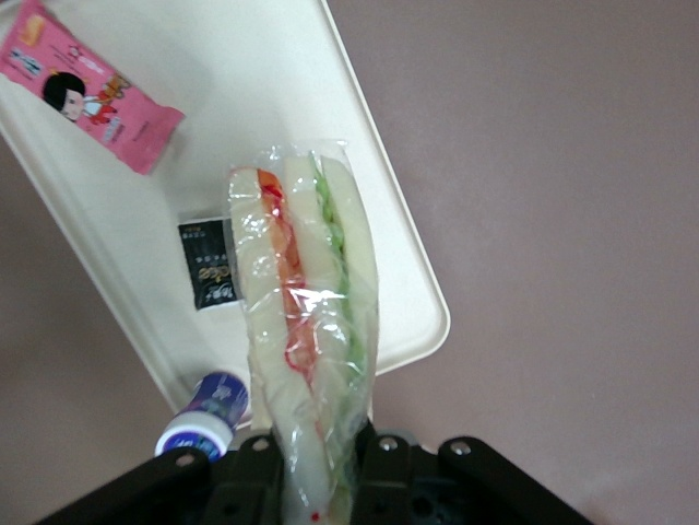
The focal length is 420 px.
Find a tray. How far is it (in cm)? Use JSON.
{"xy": [392, 251], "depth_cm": 35.9}
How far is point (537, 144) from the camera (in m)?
0.34
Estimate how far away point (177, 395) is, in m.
0.39
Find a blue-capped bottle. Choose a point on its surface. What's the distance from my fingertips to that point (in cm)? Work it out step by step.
Where the fingertips would meet: pixel (327, 407), depth ≈ 15.5 cm
Blue-capped bottle: pixel (202, 412), depth ≈ 32.4 cm
Forward = object depth - fingertip depth = 32.4 - 15.5 = 16.9 cm
Right of the fingertips ≈ -10.7 cm
Down from the fingertips ≈ 6.3 cm
Straight-line distance = √(forward² + right² + down²) = √(16.9² + (-10.7)² + 6.3²) = 21.0 cm
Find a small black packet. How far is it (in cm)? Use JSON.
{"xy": [209, 263], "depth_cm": 33.1}
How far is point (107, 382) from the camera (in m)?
0.39
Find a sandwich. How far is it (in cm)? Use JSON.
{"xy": [304, 317], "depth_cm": 13.6}
